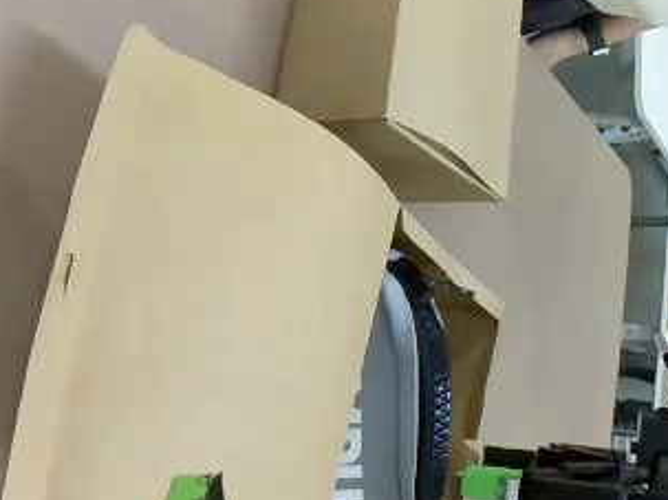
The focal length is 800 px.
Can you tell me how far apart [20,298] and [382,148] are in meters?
0.24

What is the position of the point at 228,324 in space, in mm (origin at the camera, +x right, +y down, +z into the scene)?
(-47, 33, 349)

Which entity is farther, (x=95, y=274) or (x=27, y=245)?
(x=27, y=245)

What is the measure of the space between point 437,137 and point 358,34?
0.264 ft

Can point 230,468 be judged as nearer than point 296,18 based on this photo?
Yes

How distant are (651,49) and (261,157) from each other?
133.2 centimetres

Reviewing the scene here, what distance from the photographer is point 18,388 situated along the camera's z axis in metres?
0.35

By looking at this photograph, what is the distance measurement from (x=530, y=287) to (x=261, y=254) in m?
0.56

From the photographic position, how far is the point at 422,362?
18.59 inches

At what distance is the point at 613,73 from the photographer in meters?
1.55

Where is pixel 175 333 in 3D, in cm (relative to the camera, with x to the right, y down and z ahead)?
(-6.6, 3.4, 32.5)

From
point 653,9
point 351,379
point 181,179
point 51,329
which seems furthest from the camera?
point 653,9

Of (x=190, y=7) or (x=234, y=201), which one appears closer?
(x=234, y=201)

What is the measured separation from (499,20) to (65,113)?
1.093 feet

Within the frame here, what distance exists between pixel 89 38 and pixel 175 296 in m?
0.14

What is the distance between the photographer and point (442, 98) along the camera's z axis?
1.607 feet

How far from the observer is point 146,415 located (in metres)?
0.31

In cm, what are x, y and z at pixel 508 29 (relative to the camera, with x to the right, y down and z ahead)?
(12.8, -16.6, 57.5)

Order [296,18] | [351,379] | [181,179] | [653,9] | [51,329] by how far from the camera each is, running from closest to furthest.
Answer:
[51,329] < [181,179] < [351,379] < [296,18] < [653,9]

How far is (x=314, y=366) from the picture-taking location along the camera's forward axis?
396 millimetres

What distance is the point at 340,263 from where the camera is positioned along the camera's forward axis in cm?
41.3

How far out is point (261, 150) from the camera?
0.37 m

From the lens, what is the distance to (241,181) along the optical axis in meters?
0.36
